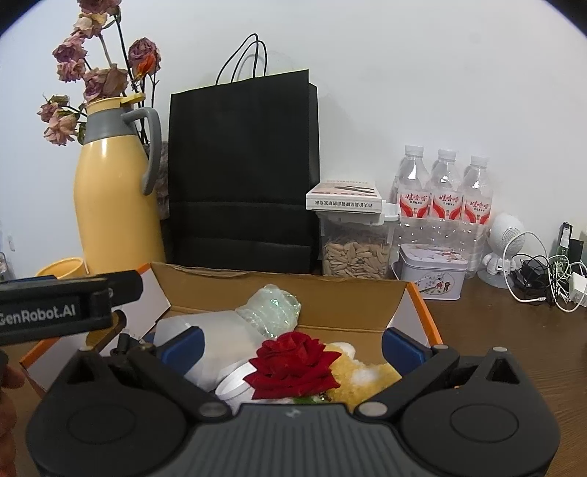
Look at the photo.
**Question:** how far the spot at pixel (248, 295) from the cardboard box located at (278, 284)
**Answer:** 4.2 cm

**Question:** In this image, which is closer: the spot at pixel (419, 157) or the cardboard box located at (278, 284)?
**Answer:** the cardboard box located at (278, 284)

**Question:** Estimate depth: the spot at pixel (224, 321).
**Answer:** 23.2 cm

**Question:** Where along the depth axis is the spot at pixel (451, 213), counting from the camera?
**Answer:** 40.7 cm

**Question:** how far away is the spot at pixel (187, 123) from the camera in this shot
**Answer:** 39.5 cm

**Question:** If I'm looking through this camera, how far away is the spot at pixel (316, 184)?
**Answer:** 42.5 cm

